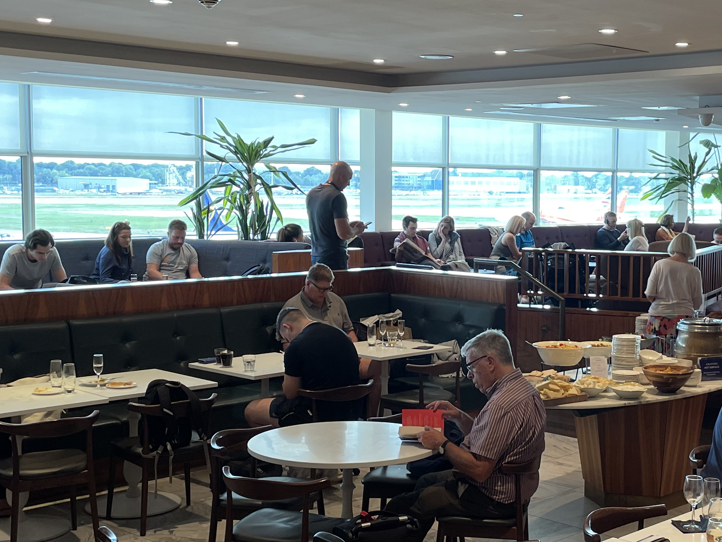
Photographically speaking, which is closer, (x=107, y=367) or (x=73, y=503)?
(x=73, y=503)

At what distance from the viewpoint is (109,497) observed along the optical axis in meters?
5.85

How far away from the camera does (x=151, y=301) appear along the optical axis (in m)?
7.33

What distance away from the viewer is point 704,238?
1499cm

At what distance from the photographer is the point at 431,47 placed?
9.11 m

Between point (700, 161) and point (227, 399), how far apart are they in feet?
41.9

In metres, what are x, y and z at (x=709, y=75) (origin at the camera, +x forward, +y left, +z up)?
(9.39, -3.10, 1.75)

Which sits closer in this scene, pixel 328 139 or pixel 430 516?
pixel 430 516

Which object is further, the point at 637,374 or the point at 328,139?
the point at 328,139

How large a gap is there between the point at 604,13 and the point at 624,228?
8491 millimetres

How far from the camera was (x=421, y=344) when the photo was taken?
24.1 ft

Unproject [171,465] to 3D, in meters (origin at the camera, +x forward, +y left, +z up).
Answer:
(6.52, 1.09, -1.14)

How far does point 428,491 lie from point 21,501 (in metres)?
2.64

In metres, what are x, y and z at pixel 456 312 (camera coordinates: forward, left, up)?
(8.22, -0.73, -0.31)

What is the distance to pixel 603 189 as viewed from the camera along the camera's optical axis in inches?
774

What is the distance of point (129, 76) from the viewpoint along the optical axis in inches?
455

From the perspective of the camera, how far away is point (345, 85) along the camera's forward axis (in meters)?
11.1

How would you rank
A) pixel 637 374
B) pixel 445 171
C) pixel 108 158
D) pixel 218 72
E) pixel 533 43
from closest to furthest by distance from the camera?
pixel 637 374, pixel 533 43, pixel 218 72, pixel 108 158, pixel 445 171

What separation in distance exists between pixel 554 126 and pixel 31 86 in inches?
350

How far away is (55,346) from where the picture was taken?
22.2 feet

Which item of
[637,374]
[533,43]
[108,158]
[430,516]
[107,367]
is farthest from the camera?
[108,158]

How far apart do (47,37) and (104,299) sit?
3.04 metres

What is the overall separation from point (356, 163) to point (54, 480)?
427 inches
